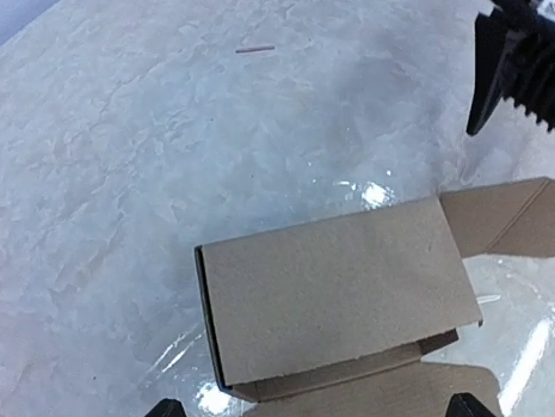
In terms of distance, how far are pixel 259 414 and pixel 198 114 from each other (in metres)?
0.230

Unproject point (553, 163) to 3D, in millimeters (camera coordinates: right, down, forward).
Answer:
(230, -39, 300)

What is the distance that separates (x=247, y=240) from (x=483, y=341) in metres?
0.177

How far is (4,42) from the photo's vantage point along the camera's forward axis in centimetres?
42.4

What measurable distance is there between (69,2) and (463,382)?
554mm

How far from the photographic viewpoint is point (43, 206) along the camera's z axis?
0.996ft

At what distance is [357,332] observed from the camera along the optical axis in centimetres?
15.3

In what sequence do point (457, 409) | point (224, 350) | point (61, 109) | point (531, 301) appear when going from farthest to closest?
point (61, 109)
point (531, 301)
point (224, 350)
point (457, 409)

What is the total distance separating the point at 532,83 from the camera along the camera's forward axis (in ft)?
0.400

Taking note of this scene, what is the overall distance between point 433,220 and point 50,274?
0.260 m

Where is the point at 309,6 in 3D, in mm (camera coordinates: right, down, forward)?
(30, -205, 394)

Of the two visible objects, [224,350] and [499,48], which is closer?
[224,350]

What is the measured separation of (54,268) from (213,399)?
0.492 ft

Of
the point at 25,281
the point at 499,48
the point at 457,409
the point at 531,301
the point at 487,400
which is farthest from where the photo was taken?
the point at 25,281

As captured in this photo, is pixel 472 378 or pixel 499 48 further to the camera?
pixel 472 378

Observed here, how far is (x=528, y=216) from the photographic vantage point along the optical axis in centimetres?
21.4

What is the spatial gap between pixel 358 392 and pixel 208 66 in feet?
0.951

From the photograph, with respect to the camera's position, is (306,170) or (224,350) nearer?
(224,350)

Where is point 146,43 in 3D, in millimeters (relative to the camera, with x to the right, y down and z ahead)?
(-131, -161, 381)

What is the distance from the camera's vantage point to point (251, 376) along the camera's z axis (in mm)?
148

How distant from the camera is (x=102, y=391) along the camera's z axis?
0.240 meters

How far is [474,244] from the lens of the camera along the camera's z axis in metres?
0.249

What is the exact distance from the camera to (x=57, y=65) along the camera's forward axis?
0.379 metres
